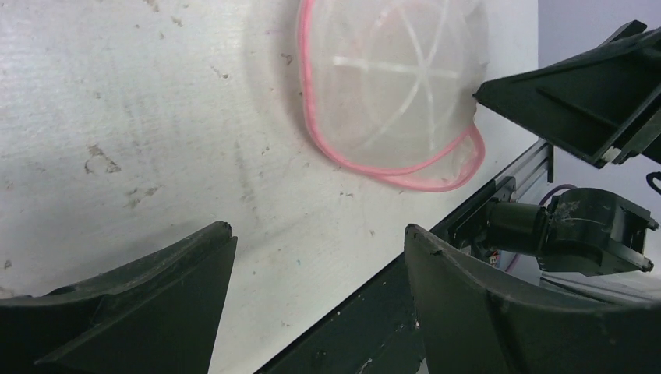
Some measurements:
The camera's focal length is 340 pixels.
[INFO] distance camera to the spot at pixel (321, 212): 23.6 centimeters
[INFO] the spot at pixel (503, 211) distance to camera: 40.6 centimeters
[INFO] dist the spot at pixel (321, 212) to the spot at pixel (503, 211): 27.6 centimeters
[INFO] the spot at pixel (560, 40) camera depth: 55.5 centimeters
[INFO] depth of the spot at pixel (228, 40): 17.7 centimeters
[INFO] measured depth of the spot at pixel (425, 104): 22.4 centimeters
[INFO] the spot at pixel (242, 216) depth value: 19.2 centimeters
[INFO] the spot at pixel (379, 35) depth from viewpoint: 19.3 centimeters
